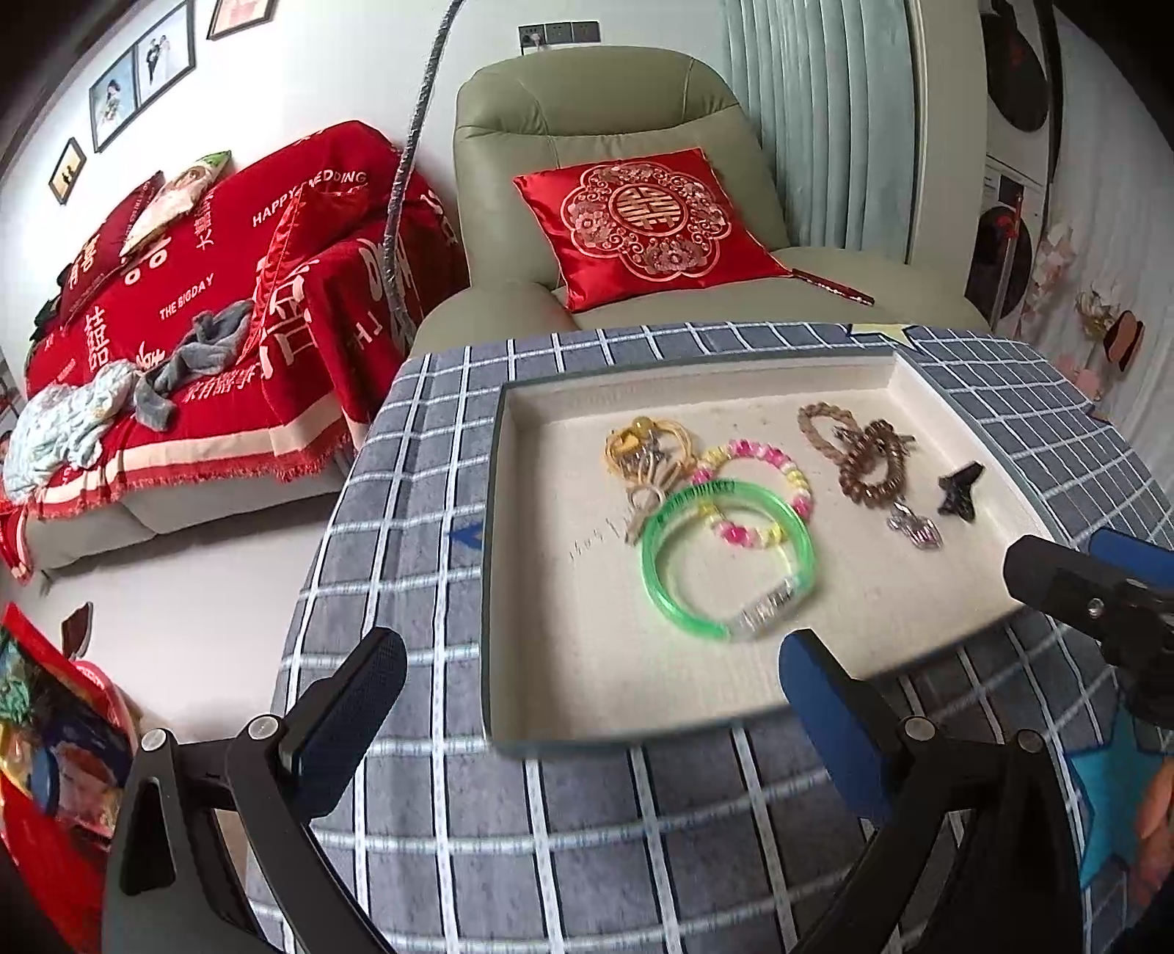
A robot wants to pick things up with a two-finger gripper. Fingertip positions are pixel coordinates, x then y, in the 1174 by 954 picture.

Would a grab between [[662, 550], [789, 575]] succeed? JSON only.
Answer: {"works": false, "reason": "too_narrow"}

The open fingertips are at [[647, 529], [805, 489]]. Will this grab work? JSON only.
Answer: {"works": false, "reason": "finger_hits_object"}

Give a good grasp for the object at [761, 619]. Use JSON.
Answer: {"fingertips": [[629, 542], [821, 582]]}

